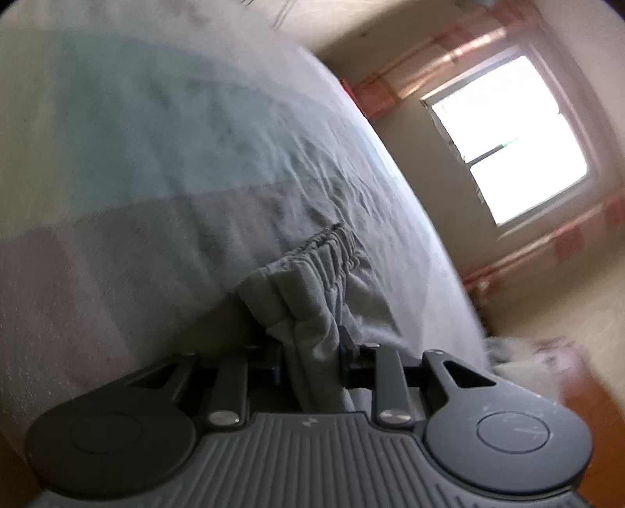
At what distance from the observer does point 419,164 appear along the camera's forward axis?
7.408ft

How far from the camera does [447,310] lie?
23.19 inches

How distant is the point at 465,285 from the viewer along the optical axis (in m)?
2.276

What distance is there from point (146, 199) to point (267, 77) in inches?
11.57

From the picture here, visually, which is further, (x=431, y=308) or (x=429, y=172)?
(x=429, y=172)

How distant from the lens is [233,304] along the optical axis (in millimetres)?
128

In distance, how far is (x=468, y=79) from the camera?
192.0 centimetres

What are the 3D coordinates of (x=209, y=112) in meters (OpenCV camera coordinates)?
(-0.071, -0.107, 0.179)

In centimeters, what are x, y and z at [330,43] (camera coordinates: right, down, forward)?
(16.5, -171.0, 179.1)

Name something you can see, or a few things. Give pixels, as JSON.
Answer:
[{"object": "bright window", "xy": [508, 156]}]

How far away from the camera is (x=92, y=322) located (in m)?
0.073

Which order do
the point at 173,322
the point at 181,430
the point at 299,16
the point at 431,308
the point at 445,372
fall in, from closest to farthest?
the point at 181,430 < the point at 445,372 < the point at 173,322 < the point at 431,308 < the point at 299,16

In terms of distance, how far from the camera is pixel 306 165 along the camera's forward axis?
0.275m

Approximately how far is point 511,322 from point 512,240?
73.6cm

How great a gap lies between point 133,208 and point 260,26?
0.645 m

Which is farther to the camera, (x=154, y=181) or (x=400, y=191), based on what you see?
(x=400, y=191)

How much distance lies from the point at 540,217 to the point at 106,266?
286.8 centimetres

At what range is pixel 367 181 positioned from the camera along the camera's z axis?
0.464 metres
